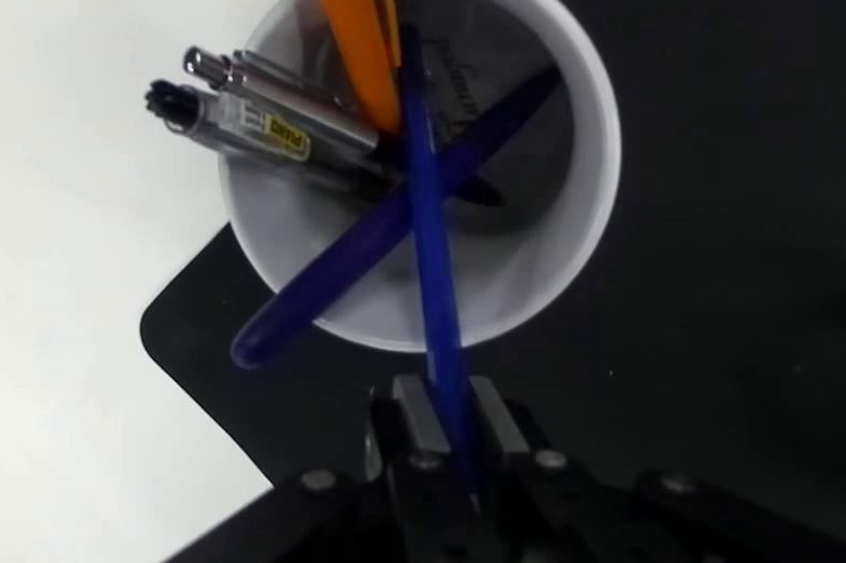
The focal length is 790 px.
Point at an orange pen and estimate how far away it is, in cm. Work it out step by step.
Location: (359, 37)
Endpoints: (336, 44), (398, 27)
Size in the image = sqrt((398 - 336)**2 + (44 - 27)**2) = 64 px
Real size ~ 1.3 cm
Depth = focal length * real size / size in the image = 790 * 1.3 / 64 = 16.0 cm
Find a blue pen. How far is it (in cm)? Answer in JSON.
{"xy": [433, 239], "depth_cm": 18.1}
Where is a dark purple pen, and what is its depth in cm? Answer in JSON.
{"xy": [321, 276], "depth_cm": 18.6}
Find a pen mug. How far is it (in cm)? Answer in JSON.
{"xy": [598, 152], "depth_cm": 16.2}
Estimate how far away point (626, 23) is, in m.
0.242
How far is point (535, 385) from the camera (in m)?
0.299
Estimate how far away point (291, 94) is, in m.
0.173
